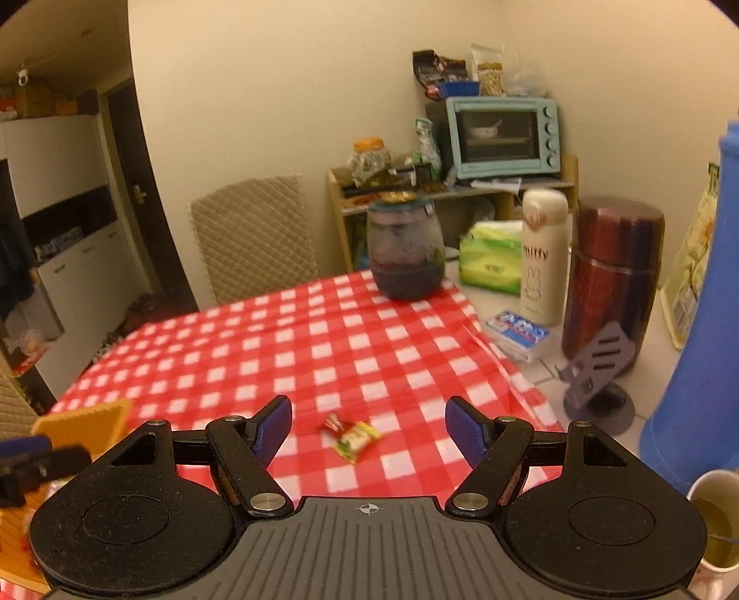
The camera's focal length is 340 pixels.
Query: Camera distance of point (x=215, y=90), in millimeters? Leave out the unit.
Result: 1092
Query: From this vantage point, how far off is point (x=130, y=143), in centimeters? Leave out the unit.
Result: 236.1
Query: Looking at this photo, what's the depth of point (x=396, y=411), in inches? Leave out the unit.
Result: 14.6
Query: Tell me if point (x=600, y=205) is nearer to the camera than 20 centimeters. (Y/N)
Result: N
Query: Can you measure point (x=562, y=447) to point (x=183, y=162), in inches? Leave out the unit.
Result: 62.3
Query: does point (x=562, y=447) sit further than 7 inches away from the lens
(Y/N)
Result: N
